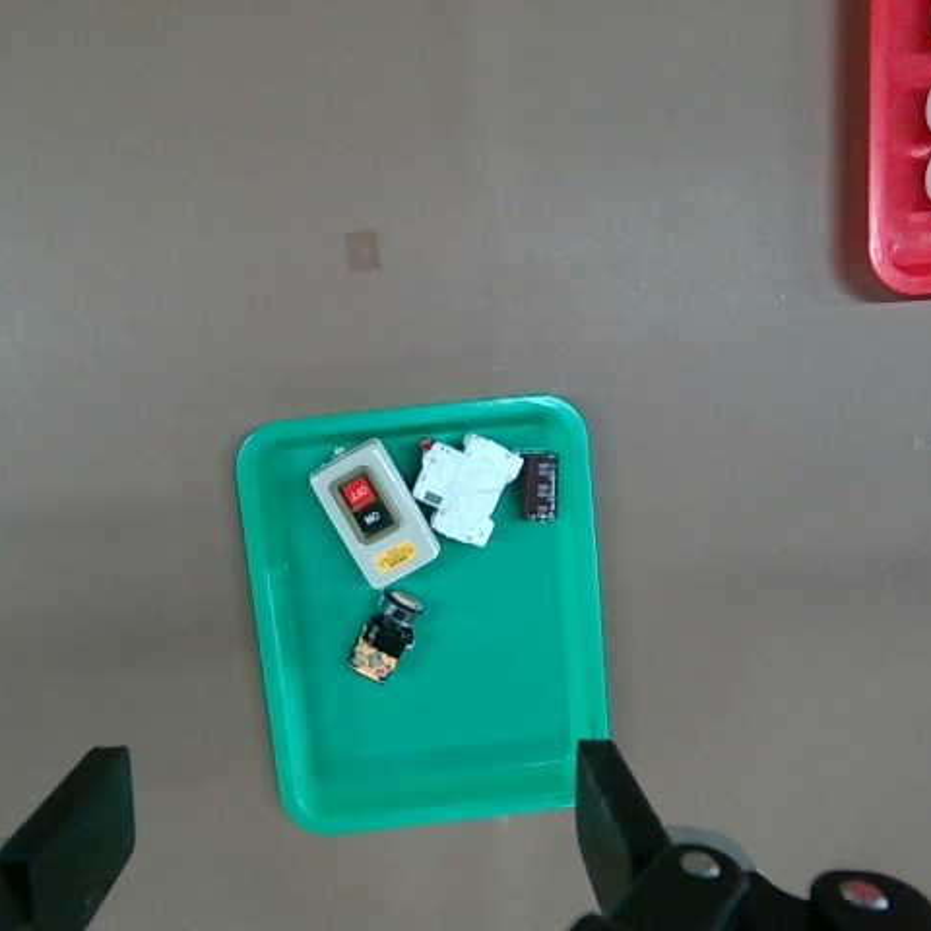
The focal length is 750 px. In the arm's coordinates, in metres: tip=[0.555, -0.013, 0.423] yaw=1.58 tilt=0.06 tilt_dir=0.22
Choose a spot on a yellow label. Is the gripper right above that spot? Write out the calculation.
Yellow label: at (388, 561)
Going straight down, the gripper lands at: (384, 481)
Gap right in the image ≈ 0.001 m
Gap up in the image ≈ -0.058 m
Image right, in the arm's axes = (cos(yaw), sin(yaw)) = (cos(1.58), sin(1.58)) = (-0.009, 1.000)
Image up, in the arm's axes = (-sin(yaw), cos(yaw)) = (-1.000, -0.009)
Move = gap right × image right + gap up × image up = 0.001 × (-0.009, 1.000) + (-0.058) × (-1.000, -0.009) = (0.058, 0.002) m
Target = tip + move = (0.555, -0.013) + (0.058, 0.002) = (0.613, -0.011) m
Distance to move = √(0.058² + 0.002²) = 0.058 m
Lined up (within 0.02 m)? 0.058 ≥ 0.02, so no
